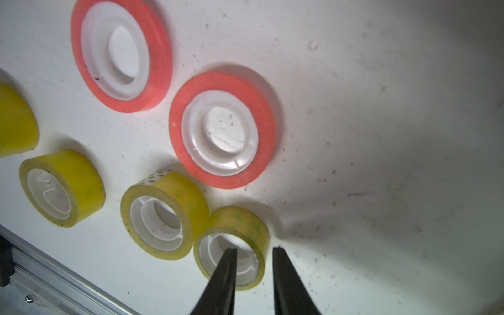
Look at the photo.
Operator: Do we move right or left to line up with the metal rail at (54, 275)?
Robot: Left.
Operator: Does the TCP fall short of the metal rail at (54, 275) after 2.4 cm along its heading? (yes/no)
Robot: Yes.
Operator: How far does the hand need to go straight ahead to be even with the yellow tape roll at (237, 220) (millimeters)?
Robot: 9 mm.
